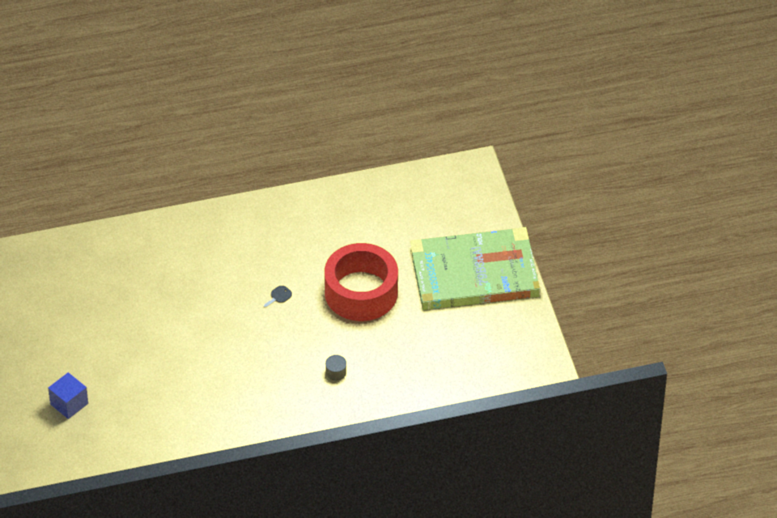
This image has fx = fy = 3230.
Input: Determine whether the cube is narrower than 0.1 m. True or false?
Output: true
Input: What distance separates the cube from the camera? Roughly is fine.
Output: 4.5 m
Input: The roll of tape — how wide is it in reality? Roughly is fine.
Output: 0.1 m
